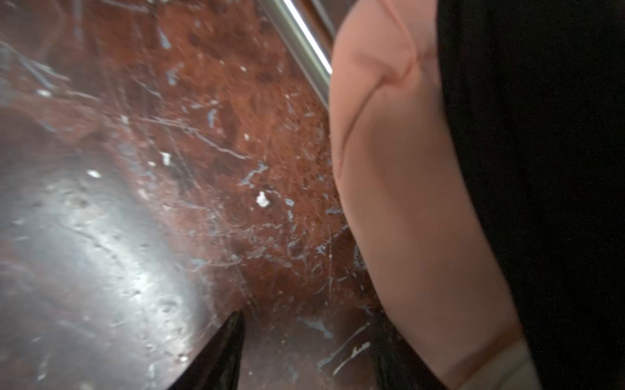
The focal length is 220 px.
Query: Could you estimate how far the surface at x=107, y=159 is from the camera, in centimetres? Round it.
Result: Around 9 centimetres.
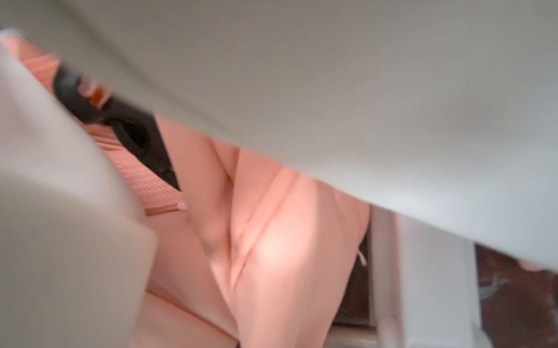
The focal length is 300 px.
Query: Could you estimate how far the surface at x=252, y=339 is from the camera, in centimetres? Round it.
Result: Around 8 centimetres.
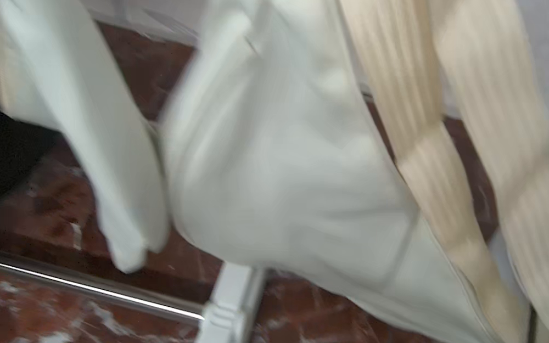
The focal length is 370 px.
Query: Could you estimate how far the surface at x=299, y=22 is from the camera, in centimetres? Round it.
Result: Around 13 centimetres.
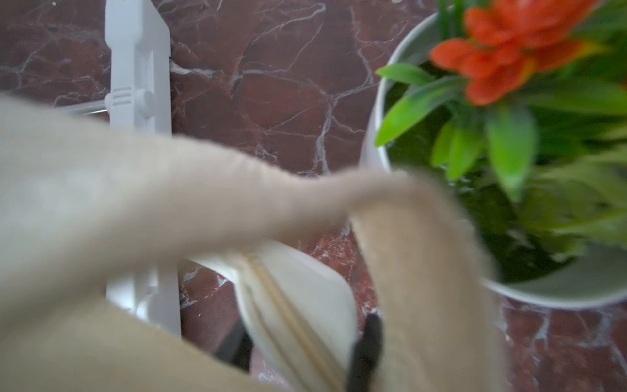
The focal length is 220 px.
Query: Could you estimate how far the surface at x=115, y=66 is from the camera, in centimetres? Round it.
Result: Around 19 centimetres.
